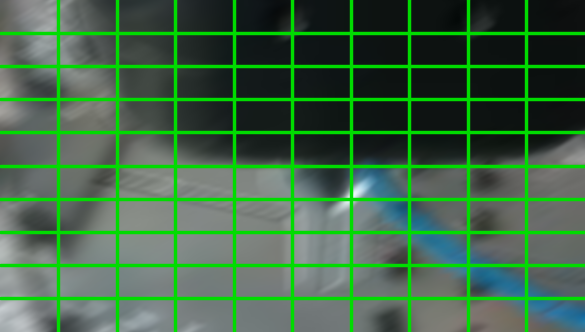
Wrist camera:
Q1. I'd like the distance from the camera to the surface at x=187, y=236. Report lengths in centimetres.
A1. I'd say 33.8cm.

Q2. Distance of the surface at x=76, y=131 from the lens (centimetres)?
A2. Estimated at 37.3cm.

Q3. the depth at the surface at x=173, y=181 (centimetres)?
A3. The camera is 36.0cm from the surface at x=173, y=181.

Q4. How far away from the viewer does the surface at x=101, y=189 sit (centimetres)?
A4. That's 35.4cm.

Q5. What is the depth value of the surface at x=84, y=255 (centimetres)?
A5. Its depth is about 32.7cm.

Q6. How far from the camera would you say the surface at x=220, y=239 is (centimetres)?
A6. It's about 33.9cm away.

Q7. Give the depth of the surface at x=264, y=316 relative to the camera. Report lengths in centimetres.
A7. Estimated at 31.2cm.

